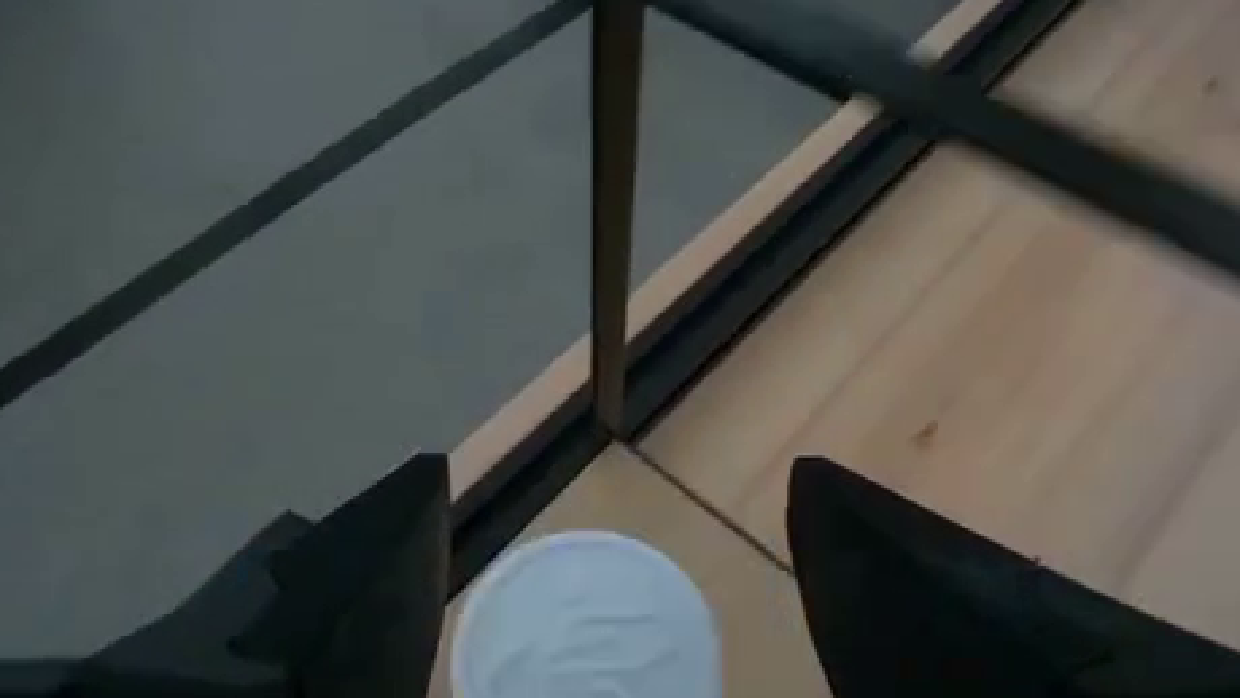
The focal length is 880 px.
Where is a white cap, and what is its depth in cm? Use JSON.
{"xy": [589, 658], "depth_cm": 11.6}
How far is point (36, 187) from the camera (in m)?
1.598
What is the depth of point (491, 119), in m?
1.636
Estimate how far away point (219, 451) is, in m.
1.270
